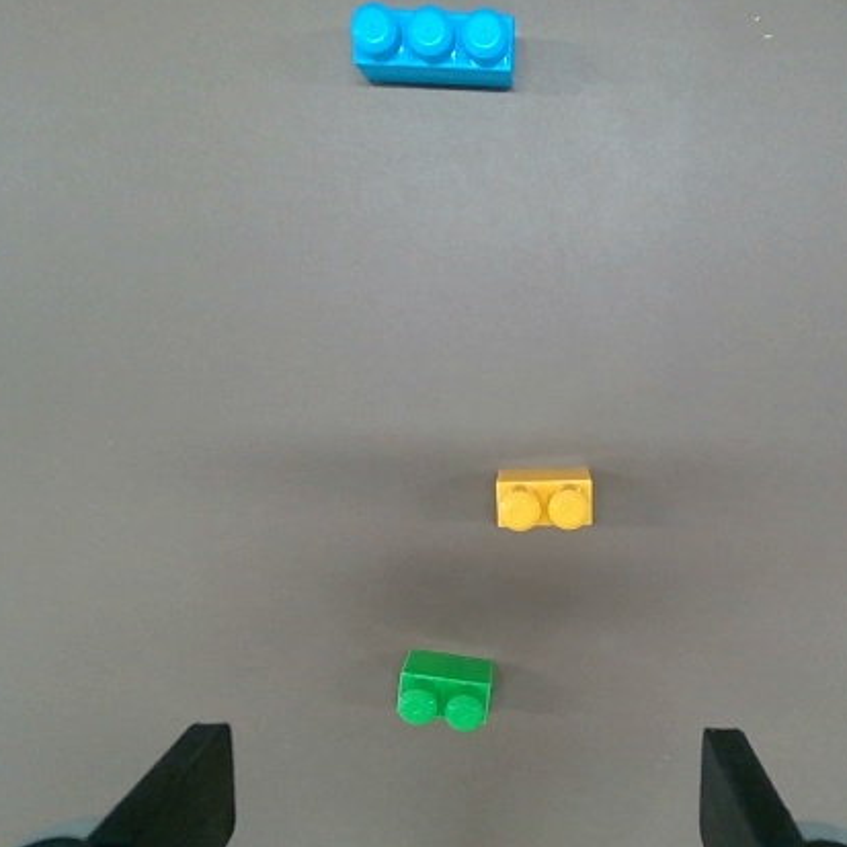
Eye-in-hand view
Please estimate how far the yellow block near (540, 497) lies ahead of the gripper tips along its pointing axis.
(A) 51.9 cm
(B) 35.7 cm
B
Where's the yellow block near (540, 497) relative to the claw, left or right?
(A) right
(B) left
A
